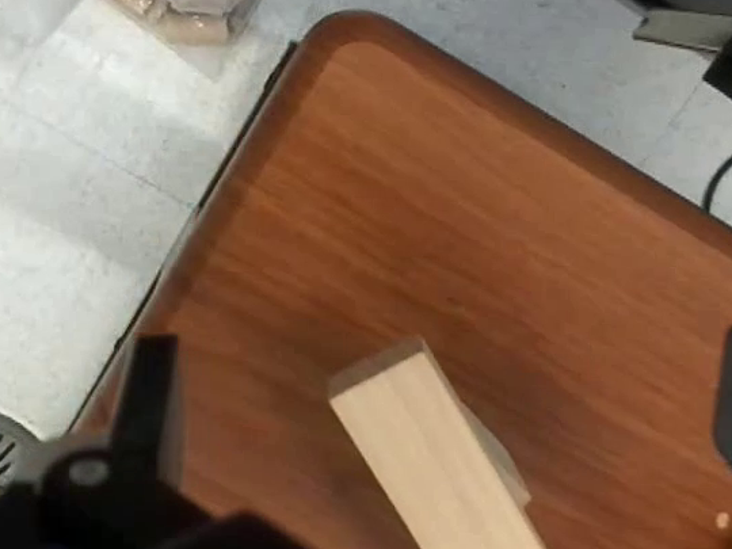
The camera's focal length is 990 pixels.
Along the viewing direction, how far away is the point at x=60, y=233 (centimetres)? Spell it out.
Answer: one hundred twelve centimetres
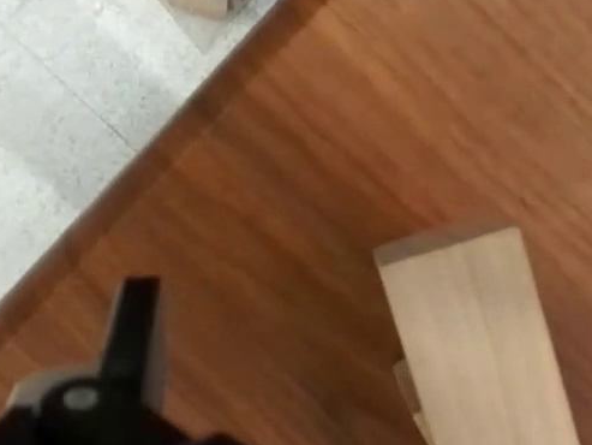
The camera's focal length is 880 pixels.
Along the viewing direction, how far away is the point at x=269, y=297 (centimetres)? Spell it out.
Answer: twenty-three centimetres
